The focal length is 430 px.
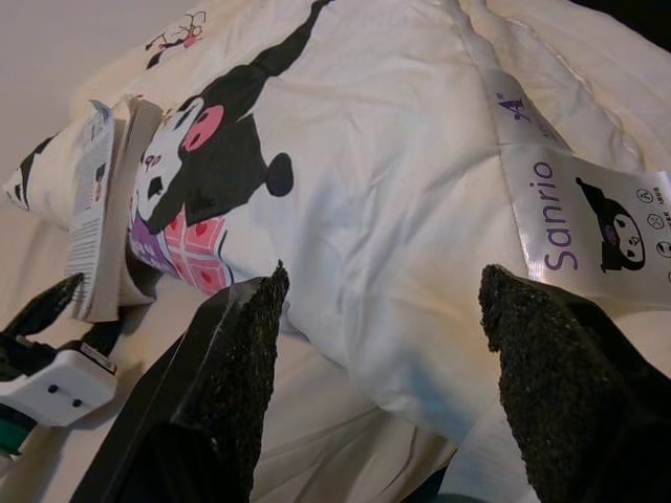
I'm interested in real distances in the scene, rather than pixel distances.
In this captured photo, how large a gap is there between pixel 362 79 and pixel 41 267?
1.757 ft

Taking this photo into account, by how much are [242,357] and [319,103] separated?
0.17 m

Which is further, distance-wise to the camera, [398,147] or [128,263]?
[128,263]

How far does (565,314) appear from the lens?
0.246ft

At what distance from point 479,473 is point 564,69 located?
212 mm

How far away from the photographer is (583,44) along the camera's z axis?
25.4cm

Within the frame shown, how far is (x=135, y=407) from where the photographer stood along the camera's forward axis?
0.06 metres

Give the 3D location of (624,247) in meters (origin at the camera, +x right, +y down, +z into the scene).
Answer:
(0.114, 0.000, 0.165)

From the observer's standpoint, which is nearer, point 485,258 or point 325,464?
point 485,258

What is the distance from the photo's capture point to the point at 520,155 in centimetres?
16.6

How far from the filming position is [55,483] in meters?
0.28

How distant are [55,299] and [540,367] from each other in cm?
34.8

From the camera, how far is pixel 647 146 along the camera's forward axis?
0.676 feet

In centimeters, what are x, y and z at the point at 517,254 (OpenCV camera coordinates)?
(6.5, 0.2, 15.0)

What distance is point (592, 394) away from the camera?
6.5 centimetres

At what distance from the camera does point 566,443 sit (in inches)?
2.78

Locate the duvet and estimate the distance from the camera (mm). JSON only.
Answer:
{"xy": [419, 156], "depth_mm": 167}

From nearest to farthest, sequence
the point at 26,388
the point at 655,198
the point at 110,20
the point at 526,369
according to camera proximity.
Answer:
the point at 526,369
the point at 655,198
the point at 26,388
the point at 110,20
